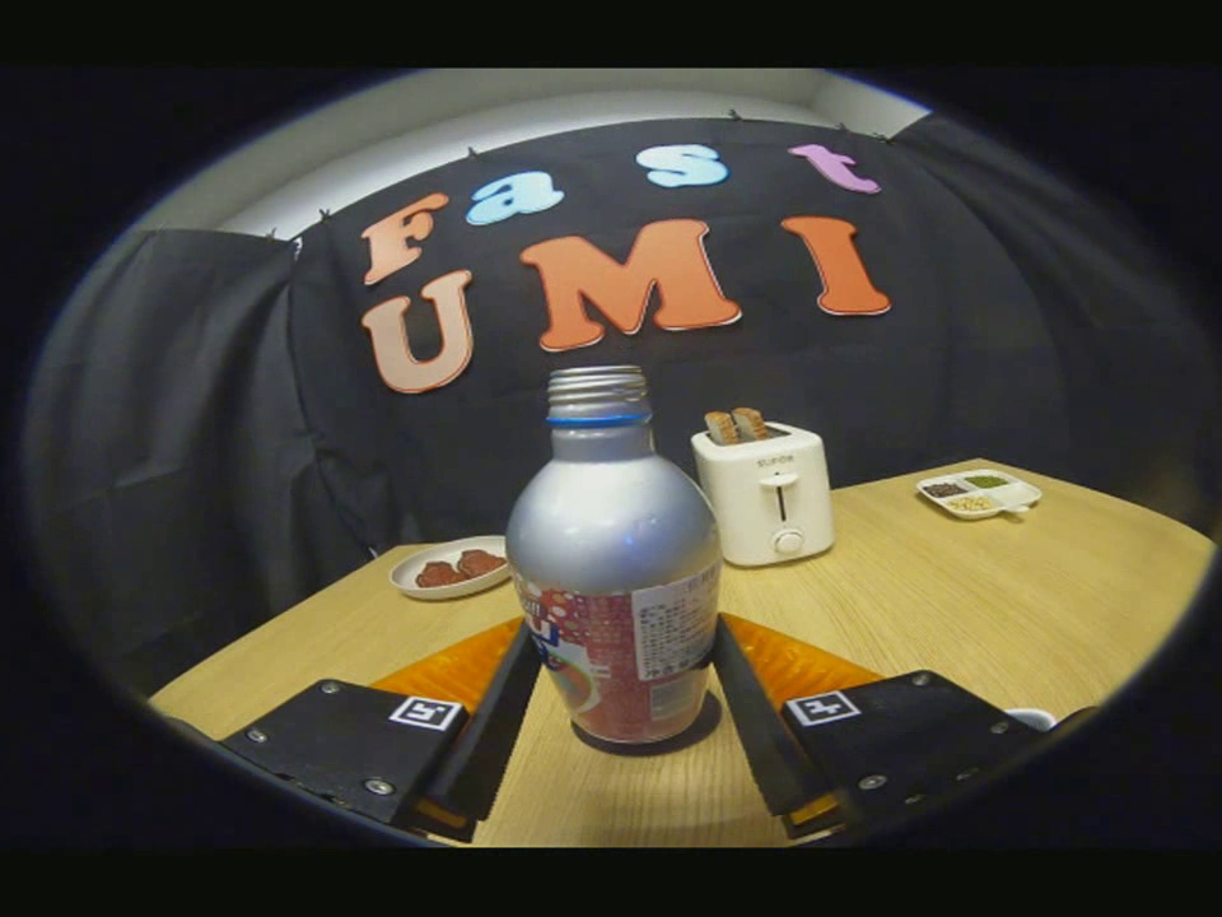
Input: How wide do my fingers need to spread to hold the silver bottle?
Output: 6.1 cm
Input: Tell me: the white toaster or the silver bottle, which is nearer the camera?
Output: the silver bottle
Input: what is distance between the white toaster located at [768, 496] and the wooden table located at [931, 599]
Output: 21.9 cm
